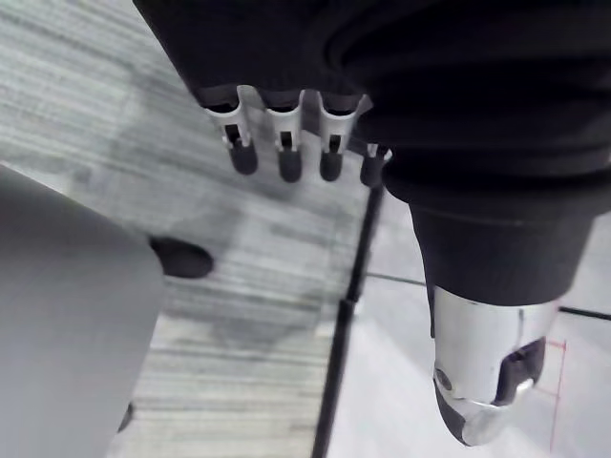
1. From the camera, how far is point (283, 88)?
About 3.8 in.
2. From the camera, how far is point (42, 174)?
About 18.6 in.
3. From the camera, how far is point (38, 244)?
About 3.3 in.
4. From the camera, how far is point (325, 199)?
About 28.0 in.
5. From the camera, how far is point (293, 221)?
About 26.5 in.
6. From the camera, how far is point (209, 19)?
About 2.8 in.
